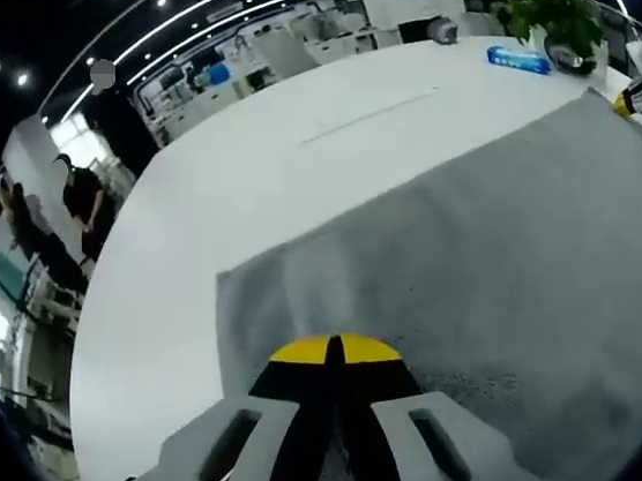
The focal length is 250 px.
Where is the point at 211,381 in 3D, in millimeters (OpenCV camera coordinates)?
(-70, 89, 125)

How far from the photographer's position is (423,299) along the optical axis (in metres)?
0.118

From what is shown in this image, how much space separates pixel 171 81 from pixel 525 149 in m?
5.905

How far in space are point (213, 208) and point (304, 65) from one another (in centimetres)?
142.2

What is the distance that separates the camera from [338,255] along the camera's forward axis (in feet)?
0.515

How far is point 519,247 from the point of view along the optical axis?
11.2 centimetres

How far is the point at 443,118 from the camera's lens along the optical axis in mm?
231

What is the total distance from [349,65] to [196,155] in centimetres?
50.7

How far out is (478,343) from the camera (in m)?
0.092

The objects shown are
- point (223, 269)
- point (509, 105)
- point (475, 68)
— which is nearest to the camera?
point (223, 269)

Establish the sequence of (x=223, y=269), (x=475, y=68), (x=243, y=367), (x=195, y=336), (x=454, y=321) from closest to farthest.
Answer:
(x=454, y=321) → (x=243, y=367) → (x=195, y=336) → (x=223, y=269) → (x=475, y=68)

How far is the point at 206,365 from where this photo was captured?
0.439 ft

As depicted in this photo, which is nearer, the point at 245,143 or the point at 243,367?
the point at 243,367

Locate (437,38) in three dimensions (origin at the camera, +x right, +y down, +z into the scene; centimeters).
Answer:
(41.6, -73.7, 58.6)

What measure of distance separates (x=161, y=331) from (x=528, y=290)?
0.859ft

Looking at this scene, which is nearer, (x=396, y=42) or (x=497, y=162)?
(x=497, y=162)

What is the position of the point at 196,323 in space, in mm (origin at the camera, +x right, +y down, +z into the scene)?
(-93, 62, 158)

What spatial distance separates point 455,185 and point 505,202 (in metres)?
0.042

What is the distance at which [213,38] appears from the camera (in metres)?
3.474

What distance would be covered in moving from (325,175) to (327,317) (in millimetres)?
137

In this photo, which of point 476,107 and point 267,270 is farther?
point 476,107

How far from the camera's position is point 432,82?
321mm

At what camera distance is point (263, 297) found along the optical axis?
0.156 m
